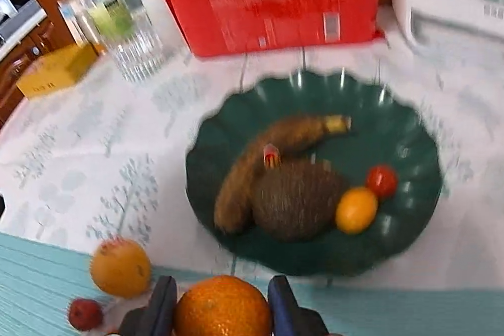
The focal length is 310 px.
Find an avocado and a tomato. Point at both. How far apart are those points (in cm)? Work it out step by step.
Avocado: pixel (294, 201), depth ≈ 21.3 cm
Tomato: pixel (383, 181), depth ≈ 23.1 cm
Offset across the image ≈ 8.6 cm
Depth offset = 23.1 − 21.3 = 1.8 cm
Straight-line distance = √(offset across the image² + depth offset²) = √(8.6² + 1.8²) = 8.8 cm
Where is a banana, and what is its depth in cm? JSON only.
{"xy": [291, 135], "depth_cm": 26.7}
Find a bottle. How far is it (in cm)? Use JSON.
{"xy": [133, 51], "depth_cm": 44.0}
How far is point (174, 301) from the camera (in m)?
0.11
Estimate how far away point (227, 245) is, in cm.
24.1
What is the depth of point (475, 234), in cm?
20.5
